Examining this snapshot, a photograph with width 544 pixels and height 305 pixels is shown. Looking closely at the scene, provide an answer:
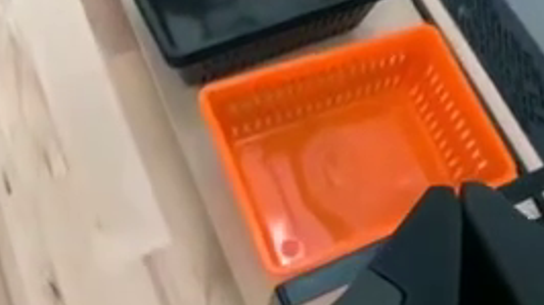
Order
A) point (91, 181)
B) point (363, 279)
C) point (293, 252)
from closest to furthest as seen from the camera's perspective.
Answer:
point (363, 279)
point (293, 252)
point (91, 181)

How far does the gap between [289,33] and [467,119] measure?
0.12 metres

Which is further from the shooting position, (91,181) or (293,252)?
(91,181)

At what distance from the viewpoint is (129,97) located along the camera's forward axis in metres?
0.50

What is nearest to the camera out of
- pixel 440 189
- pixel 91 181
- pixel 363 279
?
pixel 363 279

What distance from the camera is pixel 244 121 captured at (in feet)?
1.35

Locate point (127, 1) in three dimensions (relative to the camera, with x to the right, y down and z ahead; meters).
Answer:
(-0.102, -0.110, 0.496)

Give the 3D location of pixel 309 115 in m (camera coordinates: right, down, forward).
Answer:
(0.026, -0.024, 0.434)

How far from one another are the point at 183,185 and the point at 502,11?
61.4 centimetres

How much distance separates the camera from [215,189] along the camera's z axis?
0.43m

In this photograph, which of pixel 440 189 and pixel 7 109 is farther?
pixel 7 109

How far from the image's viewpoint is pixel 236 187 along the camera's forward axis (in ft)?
1.20

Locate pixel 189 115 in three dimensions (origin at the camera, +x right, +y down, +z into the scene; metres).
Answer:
(-0.052, -0.025, 0.448)

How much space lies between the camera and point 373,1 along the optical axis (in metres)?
0.42

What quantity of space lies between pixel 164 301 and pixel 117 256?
0.139 feet

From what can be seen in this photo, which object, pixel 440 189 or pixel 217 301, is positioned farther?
pixel 217 301

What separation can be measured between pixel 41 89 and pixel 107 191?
9.3 cm

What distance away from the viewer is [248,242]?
16.59 inches

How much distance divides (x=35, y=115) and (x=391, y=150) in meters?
0.25

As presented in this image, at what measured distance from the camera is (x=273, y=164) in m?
0.42

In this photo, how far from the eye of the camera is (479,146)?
387 mm

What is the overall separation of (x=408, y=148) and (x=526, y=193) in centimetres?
15.0

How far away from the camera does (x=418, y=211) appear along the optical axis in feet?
0.30
